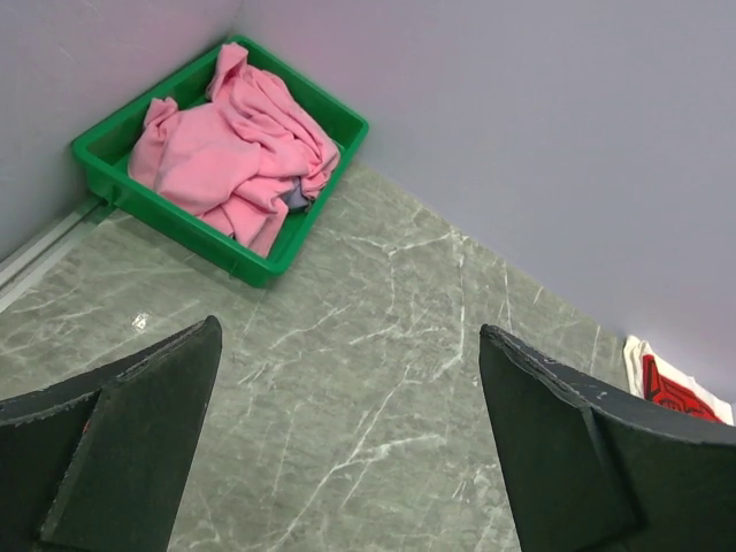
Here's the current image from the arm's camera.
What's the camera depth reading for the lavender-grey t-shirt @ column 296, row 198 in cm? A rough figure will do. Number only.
59
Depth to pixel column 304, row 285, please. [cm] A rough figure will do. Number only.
57
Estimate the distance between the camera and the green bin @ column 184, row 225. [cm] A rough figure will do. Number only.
47
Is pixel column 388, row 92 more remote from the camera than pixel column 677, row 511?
yes
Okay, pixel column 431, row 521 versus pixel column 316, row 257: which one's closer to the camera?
pixel column 431, row 521
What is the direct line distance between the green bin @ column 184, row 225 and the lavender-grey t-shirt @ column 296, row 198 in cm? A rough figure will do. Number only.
17
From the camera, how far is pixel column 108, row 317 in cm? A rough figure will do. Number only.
43
